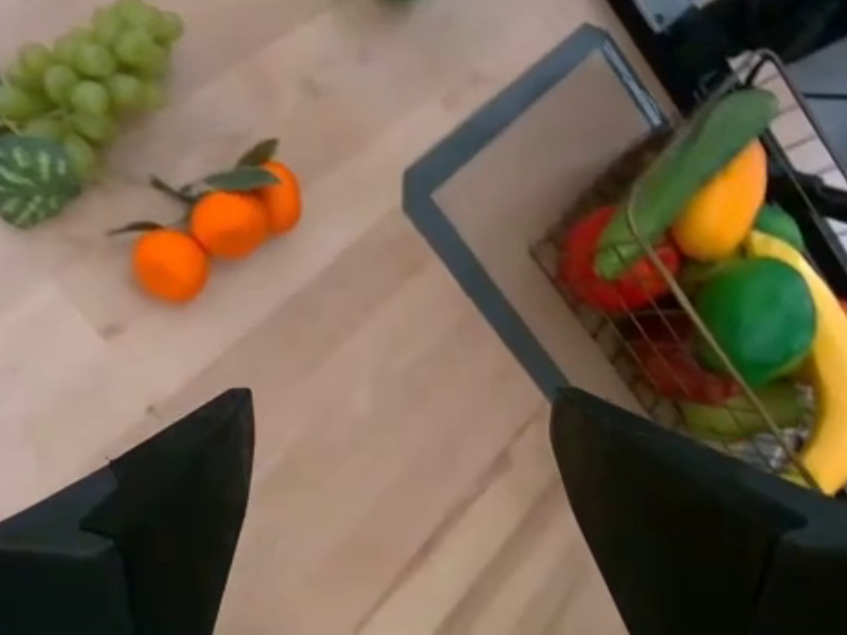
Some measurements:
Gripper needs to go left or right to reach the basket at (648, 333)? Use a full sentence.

The side of the gripper that the basket is on is the right.

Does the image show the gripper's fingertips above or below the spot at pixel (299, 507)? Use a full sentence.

In the image, the gripper's fingertips are above the spot at pixel (299, 507).

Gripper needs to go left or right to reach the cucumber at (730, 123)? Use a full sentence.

The side of the gripper that the cucumber at (730, 123) is on is the right.

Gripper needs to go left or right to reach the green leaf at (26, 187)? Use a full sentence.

The side of the gripper that the green leaf at (26, 187) is on is the left.

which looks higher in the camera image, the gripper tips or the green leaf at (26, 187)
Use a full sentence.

In the camera image, the green leaf at (26, 187) appears higher than the gripper tips.

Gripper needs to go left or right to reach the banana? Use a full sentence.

The side of the gripper that the banana is on is the right.

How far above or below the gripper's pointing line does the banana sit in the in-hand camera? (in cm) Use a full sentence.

On the wrist cam picture, the banana is away from where the fingers aim, vertically, by 15.1 centimeters down.

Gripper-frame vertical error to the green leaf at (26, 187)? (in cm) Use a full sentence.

Seen from the wrist camera, the green leaf at (26, 187) sits off the gripper axis vertically, at 1.2 centimeters up.

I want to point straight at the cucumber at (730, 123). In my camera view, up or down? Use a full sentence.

In the camera picture, the jaws need to travel toward the cucumber at (730, 123) by going up.

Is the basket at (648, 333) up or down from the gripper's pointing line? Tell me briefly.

It's down.

